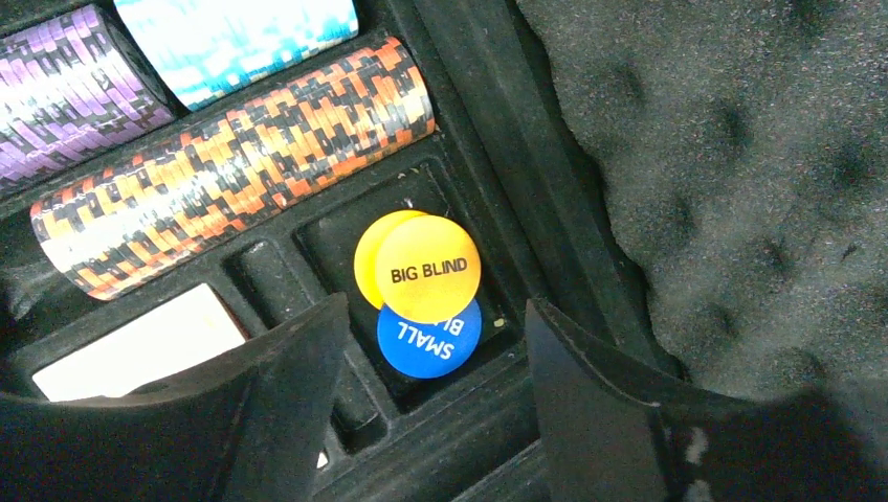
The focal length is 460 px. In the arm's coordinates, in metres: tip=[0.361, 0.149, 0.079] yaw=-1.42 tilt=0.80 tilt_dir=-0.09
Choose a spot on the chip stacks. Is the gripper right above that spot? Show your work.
Chip stacks: at (230, 168)
Where the gripper would land: (411, 279)
Error right in the image ≈ -0.065 m
Error up in the image ≈ 0.045 m
Image right, in the arm's axes = (cos(yaw), sin(yaw)) = (cos(-1.42), sin(-1.42)) = (0.150, -0.989)
Image up, in the arm's axes = (-sin(yaw), cos(yaw)) = (0.989, 0.150)
Move = error right × image right + error up × image up = -0.065 × (0.150, -0.989) + 0.045 × (0.989, 0.150) = (0.035, 0.071) m
Goal = tip + move = (0.361, 0.149) + (0.035, 0.071) = (0.396, 0.220) m
Distance to move = √(0.035² + 0.071²) = 0.079 m
Lined up (within 0.02 m)? 0.079 ≥ 0.02, so no
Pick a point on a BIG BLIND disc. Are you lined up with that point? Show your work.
BIG BLIND disc: at (427, 270)
Where the gripper would land: (411, 279)
Error right in the image ≈ 0.008 m
Error up in the image ≈ 0.004 m
Image right, in the arm's axes = (cos(yaw), sin(yaw)) = (cos(-1.42), sin(-1.42)) = (0.150, -0.989)
Image up, in the arm's axes = (-sin(yaw), cos(yaw)) = (0.989, 0.150)
Move = error right × image right + error up × image up = 0.008 × (0.150, -0.989) + 0.004 × (0.989, 0.150) = (0.005, -0.007) m
Goal = tip + move = (0.361, 0.149) + (0.005, -0.007) = (0.366, 0.142) m
Distance to move = √(0.005² + (-0.007)²) = 0.009 m
Lined up (within 0.02 m)? 0.009 < 0.02, so yes
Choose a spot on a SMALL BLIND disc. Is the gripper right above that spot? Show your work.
SMALL BLIND disc: at (429, 339)
Where the gripper would land: (411, 279)
Error right in the image ≈ 0.009 m
Error up in the image ≈ -0.029 m
Image right, in the arm's axes = (cos(yaw), sin(yaw)) = (cos(-1.42), sin(-1.42)) = (0.150, -0.989)
Image up, in the arm's axes = (-sin(yaw), cos(yaw)) = (0.989, 0.150)
Move = error right × image right + error up × image up = 0.009 × (0.150, -0.989) + (-0.029) × (0.989, 0.150) = (-0.027, -0.013) m
Goal = tip + move = (0.361, 0.149) + (-0.027, -0.013) = (0.334, 0.136) m
Distance to move = √((-0.027)² + (-0.013)²) = 0.030 m
Lined up (within 0.02 m)? 0.030 ≥ 0.02, so no
